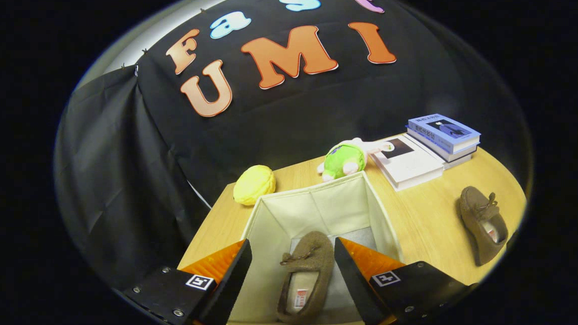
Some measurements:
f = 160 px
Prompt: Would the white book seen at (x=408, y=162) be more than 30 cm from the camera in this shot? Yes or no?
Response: Yes.

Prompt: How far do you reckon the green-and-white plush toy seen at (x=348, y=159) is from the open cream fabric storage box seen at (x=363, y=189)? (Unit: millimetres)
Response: Roughly 186 mm in a straight line.

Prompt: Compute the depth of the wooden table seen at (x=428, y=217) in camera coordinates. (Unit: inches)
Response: 9.5 in.

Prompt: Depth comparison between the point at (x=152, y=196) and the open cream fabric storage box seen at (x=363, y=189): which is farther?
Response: I'd go with the point at (x=152, y=196).

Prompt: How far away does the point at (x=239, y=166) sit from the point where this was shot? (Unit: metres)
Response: Somewhere near 0.852 m.

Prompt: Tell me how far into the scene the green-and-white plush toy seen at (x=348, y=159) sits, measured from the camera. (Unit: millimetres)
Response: About 418 mm from the camera.

